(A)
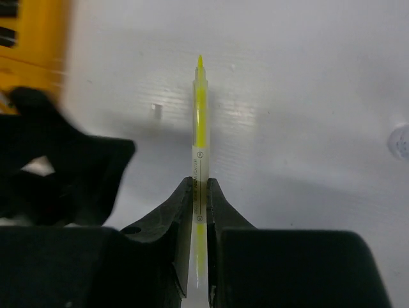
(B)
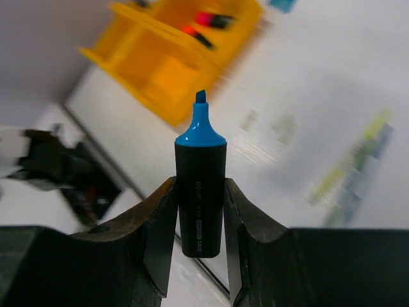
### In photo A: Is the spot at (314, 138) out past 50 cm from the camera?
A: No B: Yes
A: No

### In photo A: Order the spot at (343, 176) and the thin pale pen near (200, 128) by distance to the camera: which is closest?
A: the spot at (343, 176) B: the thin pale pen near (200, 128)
B: the thin pale pen near (200, 128)

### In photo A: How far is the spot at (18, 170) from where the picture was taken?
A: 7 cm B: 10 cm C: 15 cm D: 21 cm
C: 15 cm

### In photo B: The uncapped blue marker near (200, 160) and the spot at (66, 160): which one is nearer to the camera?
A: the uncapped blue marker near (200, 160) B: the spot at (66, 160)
A: the uncapped blue marker near (200, 160)

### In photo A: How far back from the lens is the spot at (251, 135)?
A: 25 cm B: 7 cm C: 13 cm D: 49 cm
A: 25 cm

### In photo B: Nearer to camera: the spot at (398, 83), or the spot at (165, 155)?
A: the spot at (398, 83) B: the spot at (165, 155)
A: the spot at (398, 83)

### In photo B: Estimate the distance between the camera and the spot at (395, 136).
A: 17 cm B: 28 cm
B: 28 cm

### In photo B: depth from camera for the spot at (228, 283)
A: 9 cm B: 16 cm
A: 9 cm

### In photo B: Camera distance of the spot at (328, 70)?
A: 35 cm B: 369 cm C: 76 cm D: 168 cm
A: 35 cm

